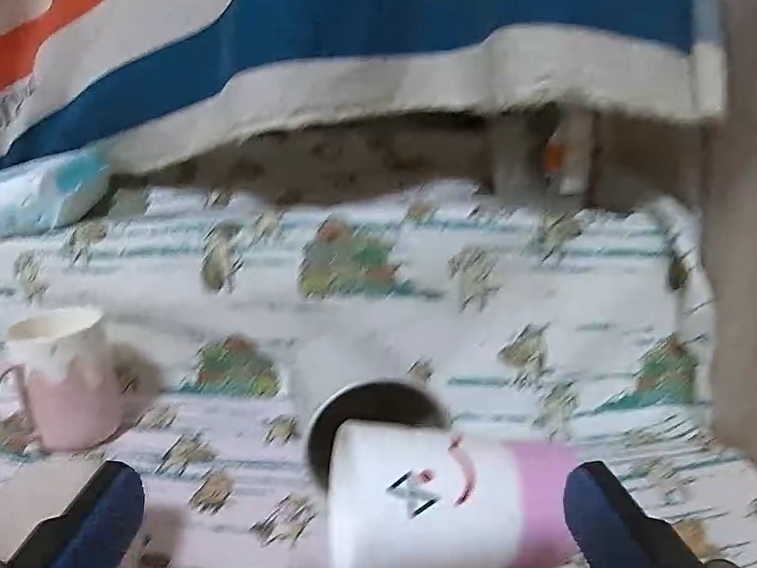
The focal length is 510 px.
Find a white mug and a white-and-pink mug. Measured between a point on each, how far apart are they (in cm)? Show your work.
White mug: at (339, 377), depth ≈ 26.5 cm
White-and-pink mug: at (61, 358), depth ≈ 29.8 cm
Offset in the image plane ≈ 19.0 cm
Depth offset = 29.8 - 26.5 = 3.3 cm
Total distance = sqrt(offset in the image plane^2 + depth offset^2) = sqrt(19.0^2 + 3.3^2) = 19.3 cm
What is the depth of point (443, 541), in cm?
17.7
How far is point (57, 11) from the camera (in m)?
0.379
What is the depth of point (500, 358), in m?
0.396
